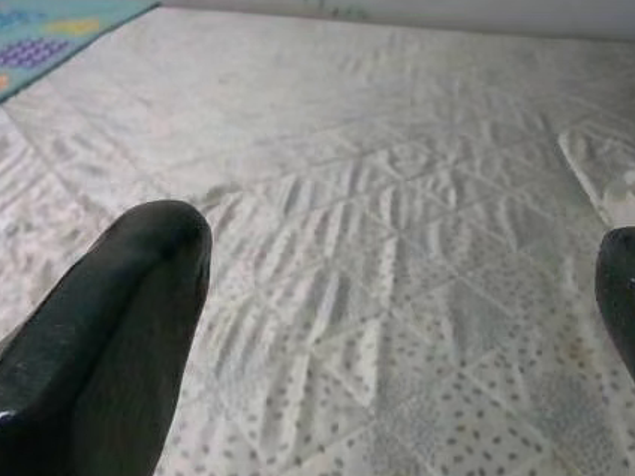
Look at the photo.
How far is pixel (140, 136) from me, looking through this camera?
~92.2 cm.

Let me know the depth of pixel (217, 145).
~89.9 cm.

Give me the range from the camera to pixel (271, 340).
~58.4 cm.

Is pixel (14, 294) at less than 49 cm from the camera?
No.

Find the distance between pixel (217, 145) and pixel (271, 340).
~40.4 cm.

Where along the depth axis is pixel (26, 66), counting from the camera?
~113.9 cm.

